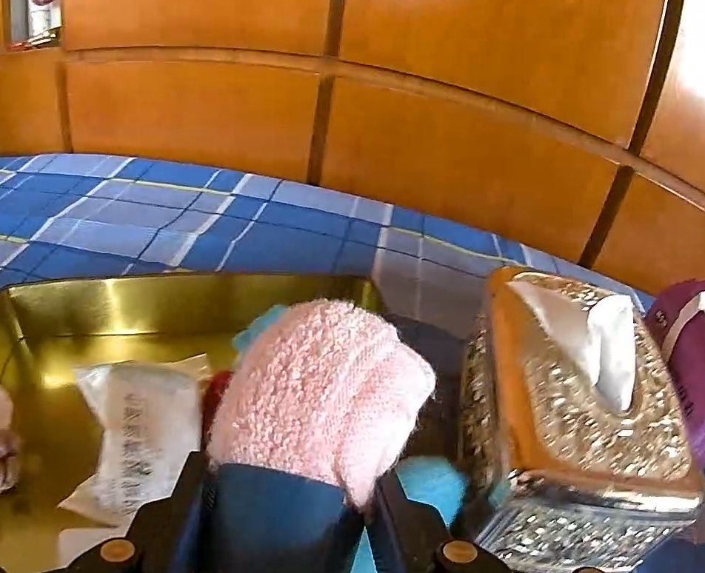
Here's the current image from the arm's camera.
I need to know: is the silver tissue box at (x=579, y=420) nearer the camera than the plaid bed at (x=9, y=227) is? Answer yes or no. Yes
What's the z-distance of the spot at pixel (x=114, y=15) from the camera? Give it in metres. Estimated at 0.456 metres.
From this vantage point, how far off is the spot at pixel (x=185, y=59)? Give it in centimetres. 49.3 centimetres from the camera.
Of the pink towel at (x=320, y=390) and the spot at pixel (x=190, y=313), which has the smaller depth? The closer one is the pink towel at (x=320, y=390).
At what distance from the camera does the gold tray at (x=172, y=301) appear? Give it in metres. Around 0.297 metres.
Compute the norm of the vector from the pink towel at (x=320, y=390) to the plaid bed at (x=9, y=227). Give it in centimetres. Around 47.3 centimetres, point to point.
